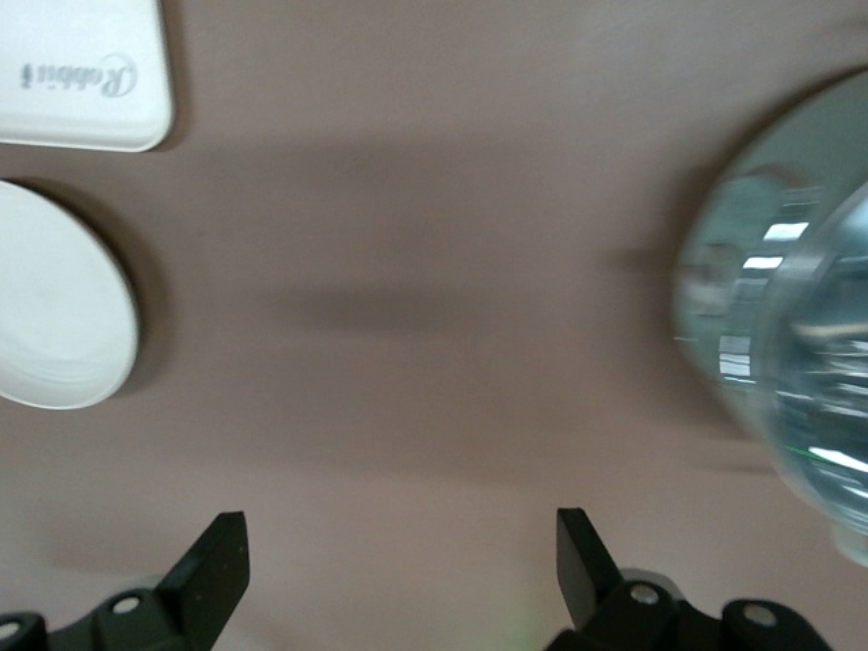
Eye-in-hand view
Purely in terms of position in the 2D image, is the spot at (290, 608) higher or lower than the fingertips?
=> lower
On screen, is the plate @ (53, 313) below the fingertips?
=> no
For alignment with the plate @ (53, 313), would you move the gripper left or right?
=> left
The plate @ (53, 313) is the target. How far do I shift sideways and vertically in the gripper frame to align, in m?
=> 0.315 to the left, then 0.038 up
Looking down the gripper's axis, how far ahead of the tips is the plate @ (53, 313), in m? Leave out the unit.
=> 0.291
